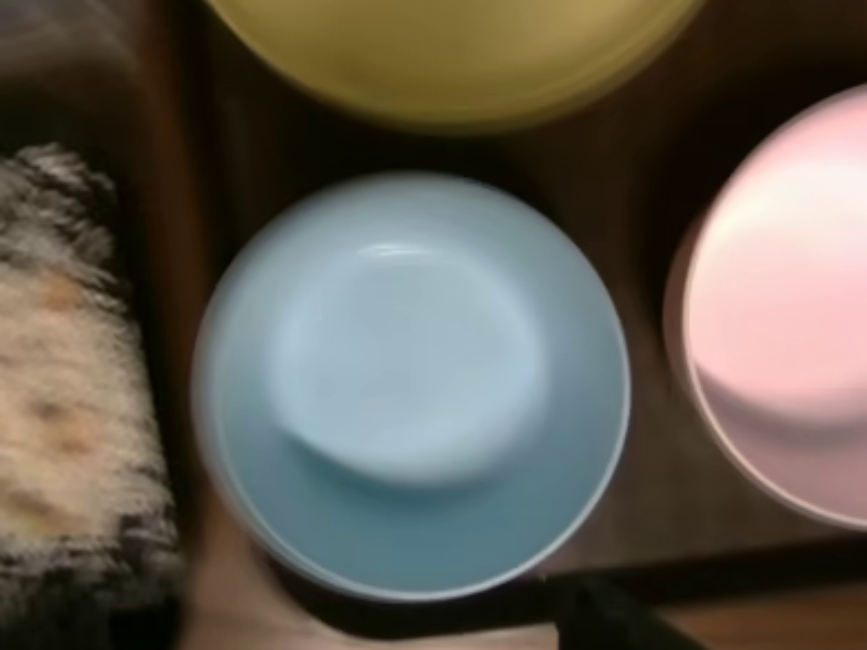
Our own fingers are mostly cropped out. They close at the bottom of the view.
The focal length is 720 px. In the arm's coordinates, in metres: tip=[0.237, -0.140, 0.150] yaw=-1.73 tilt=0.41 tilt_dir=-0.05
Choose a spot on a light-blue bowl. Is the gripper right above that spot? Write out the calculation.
Light-blue bowl: at (413, 387)
Where the gripper would land: (345, 447)
Gap right in the picture ≈ 0.022 m
Gap up in the picture ≈ 0.021 m
Picture right, in the arm's axes = (cos(yaw), sin(yaw)) = (cos(-1.73), sin(-1.73)) = (-0.159, -0.987)
Picture up, in the arm's axes = (-sin(yaw), cos(yaw)) = (0.987, -0.159)
Move = gap right × picture right + gap up × picture up = 0.022 × (-0.159, -0.987) + 0.021 × (0.987, -0.159) = (0.017, -0.025) m
Target = tip + move = (0.237, -0.140) + (0.017, -0.025) = (0.254, -0.165) m
Distance to move = √(0.017² + (-0.025)²) = 0.030 m
Lined up (within 0.02 m)? 0.030 ≥ 0.02, so no
